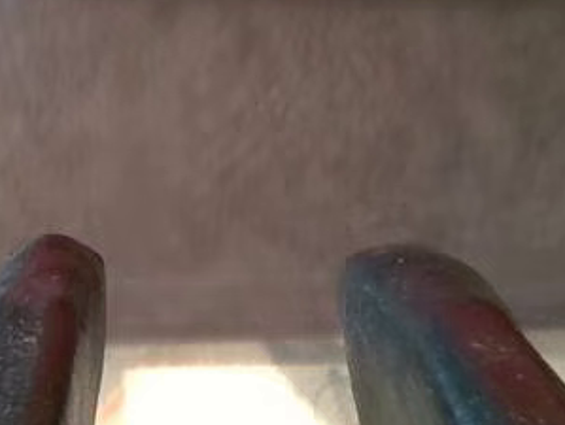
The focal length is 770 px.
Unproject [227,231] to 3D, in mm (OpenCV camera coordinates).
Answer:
(-20, 7, 273)

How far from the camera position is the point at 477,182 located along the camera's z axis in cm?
25.6

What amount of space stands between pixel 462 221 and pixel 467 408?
0.671 feet

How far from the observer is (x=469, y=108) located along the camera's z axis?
0.245 metres

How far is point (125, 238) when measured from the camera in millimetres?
278

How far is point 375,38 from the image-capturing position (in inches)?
9.40

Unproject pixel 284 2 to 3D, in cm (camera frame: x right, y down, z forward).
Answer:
(0.0, -6.4, 23.8)

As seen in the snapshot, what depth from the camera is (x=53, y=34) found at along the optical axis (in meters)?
0.245

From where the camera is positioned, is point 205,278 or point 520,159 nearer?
point 520,159

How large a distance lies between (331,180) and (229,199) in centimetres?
3.5

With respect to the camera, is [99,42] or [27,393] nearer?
[27,393]

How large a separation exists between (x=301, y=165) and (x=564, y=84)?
8.1 centimetres

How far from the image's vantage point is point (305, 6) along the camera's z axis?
9.35 inches

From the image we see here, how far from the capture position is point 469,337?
0.073 metres

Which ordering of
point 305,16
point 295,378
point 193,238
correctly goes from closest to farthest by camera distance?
point 305,16 < point 193,238 < point 295,378

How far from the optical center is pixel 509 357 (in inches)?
2.75

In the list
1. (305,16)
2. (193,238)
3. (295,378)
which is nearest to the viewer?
(305,16)

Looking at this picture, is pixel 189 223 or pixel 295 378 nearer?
pixel 189 223

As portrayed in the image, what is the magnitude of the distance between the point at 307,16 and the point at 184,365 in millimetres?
489

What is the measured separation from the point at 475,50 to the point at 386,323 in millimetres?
174

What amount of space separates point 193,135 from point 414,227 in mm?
81

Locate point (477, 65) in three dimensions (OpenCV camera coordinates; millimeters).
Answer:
(57, -44, 240)

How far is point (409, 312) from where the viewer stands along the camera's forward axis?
7.9cm
